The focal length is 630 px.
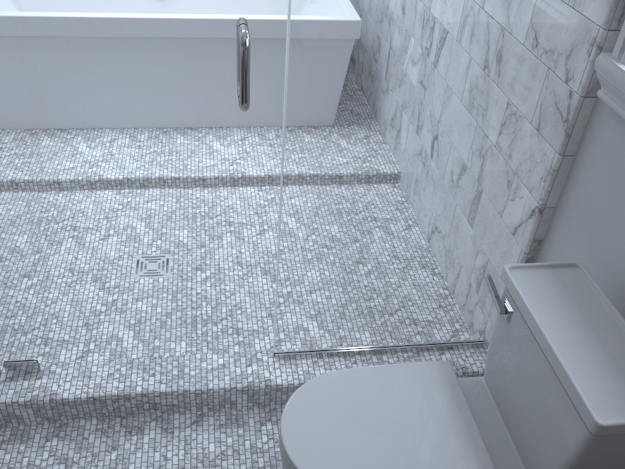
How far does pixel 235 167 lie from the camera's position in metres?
4.08

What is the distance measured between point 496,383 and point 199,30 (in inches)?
135

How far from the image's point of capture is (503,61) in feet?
13.3

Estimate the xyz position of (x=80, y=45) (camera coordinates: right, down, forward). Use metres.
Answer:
(-1.52, -1.24, 4.09)

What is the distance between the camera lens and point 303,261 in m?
3.80

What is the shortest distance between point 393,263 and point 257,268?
97cm

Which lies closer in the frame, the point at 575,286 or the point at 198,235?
the point at 575,286

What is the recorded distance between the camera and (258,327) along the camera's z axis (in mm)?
3494

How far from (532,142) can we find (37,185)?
3066mm

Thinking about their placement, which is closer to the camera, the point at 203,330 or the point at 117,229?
the point at 203,330

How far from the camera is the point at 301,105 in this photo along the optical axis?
4.55m

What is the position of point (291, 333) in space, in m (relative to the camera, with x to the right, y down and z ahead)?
(-0.12, 0.57, 3.58)

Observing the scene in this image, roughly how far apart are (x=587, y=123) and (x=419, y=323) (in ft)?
8.62

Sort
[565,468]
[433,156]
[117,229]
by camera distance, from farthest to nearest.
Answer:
[433,156]
[117,229]
[565,468]

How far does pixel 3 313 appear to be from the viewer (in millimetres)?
3312

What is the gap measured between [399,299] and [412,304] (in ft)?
0.36

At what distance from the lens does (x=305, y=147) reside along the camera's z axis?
4411mm

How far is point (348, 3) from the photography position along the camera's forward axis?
4752mm

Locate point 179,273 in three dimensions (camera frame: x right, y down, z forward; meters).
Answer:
(-0.74, 0.22, 3.48)

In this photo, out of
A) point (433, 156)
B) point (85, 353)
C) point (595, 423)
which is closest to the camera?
point (595, 423)

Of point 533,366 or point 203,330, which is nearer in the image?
point 533,366

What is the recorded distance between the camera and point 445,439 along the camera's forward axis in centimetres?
137

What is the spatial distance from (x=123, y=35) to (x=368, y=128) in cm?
186
